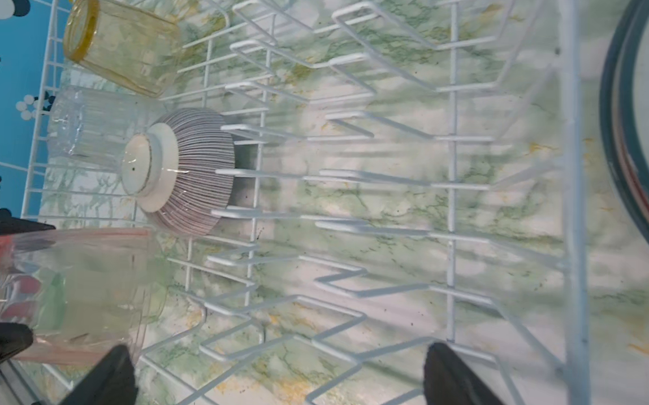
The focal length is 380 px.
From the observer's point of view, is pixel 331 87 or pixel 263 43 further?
pixel 263 43

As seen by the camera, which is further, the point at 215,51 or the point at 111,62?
the point at 215,51

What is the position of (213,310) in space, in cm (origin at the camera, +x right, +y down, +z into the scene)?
(-10.2, 9.2, 35.3)

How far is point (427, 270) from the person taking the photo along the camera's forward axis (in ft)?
0.81

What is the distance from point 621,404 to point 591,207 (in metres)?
0.08

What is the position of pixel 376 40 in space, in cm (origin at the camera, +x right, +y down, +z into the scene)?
(3.7, -11.1, 27.0)

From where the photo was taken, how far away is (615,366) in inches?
7.79

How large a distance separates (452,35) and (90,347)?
28.3cm

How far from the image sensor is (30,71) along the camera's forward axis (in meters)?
0.65

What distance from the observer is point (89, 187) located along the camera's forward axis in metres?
0.53

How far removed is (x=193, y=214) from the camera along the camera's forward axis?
29.7 centimetres

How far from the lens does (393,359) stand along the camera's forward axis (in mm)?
257

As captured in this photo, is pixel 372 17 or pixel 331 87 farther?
pixel 331 87

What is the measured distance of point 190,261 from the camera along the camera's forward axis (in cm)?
37.5

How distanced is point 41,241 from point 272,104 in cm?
19.6

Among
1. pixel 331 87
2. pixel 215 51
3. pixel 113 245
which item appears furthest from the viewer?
pixel 215 51

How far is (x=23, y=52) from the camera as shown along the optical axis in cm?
63.8

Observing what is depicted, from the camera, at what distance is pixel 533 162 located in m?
0.22

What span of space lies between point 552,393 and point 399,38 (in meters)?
0.20

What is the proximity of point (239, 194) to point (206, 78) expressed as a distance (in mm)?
131

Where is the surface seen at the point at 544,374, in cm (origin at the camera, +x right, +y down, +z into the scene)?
(10.5, 7.6, 21.3)

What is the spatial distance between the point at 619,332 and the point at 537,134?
3.63 inches

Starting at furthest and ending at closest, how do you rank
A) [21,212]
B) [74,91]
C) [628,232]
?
[21,212]
[74,91]
[628,232]
